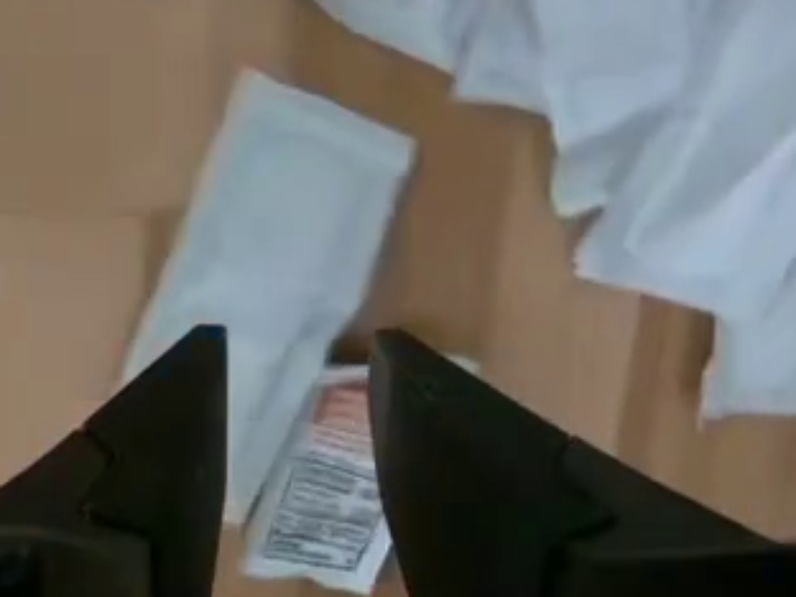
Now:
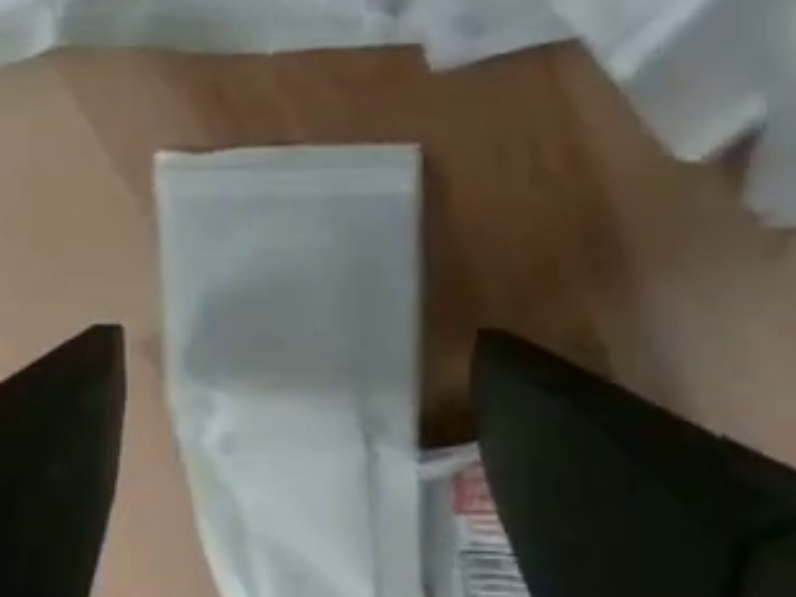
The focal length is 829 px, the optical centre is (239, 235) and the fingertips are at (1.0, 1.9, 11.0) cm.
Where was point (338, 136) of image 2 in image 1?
[372, 112]
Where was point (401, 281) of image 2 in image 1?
[371, 228]
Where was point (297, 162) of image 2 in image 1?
[338, 119]
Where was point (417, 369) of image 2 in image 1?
[356, 298]
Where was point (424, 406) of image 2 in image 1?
[346, 330]
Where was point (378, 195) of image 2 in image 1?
[377, 163]
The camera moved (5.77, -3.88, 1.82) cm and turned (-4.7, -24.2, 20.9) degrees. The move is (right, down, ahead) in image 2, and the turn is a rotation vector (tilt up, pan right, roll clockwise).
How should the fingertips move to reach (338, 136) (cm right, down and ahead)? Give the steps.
Same point in image 1: (372, 112)
Lens distortion: small
With the camera's turn undone = (372, 112) rotated by (4.7, 24.2, -20.9) degrees = (699, -103)
Parallax in x = 699 - 338 = 361 px
Pixels from centre = 699 - 239 = 460 px
Depth = (focal length × move right - pixels from centre × move ahead) / parallax = (829 × 5.77 - 460 × 1.82) / 361 = (4783.33 - 837.2) / 361 = 3946.13 / 361 = 10.9 cm
Right of the camera = (x - centre x) × depth / focal length = (338 - 239) × 10.9 / 829 = 1.3 cm
Down from the camera = (y - centre y) × depth / focal length = (136 - 235) × 10.9 / 829 = -1.3 cm
From the fingertips = (right, down, depth) - fingertips = (1.3, -1.3, 10.9) - (1.0, 1.9, 11.0) = (0.3, -3.2, -0.1) cm
Between the fingers? no
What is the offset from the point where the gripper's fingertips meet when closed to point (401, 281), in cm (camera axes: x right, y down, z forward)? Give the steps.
Same point in image 1: (371, 228)
Lens distortion: small
With the camera's turn undone = (371, 228) rotated by (4.7, 24.2, -20.9) degrees = (748, 26)
Parallax in x = 748 - 401 = 347 px
Pixels from centre = 748 - 239 = 509 px
Depth = (focal length × move right - pixels from centre × move ahead) / parallax = (829 × 5.77 - 509 × 1.82) / 347 = (4783.33 - 926.38) / 347 = 3856.95 / 347 = 11.1 cm
Right of the camera = (x - centre x) × depth / focal length = (401 - 239) × 11.1 / 829 = 2.2 cm
Down from the camera = (y - centre y) × depth / focal length = (281 - 235) × 11.1 / 829 = 0.6 cm
From the fingertips = (right, down, depth) - fingertips = (2.2, 0.6, 11.1) - (1.0, 1.9, 11.0) = (1.2, -1.3, 0.1) cm
Between the fingers? maybe
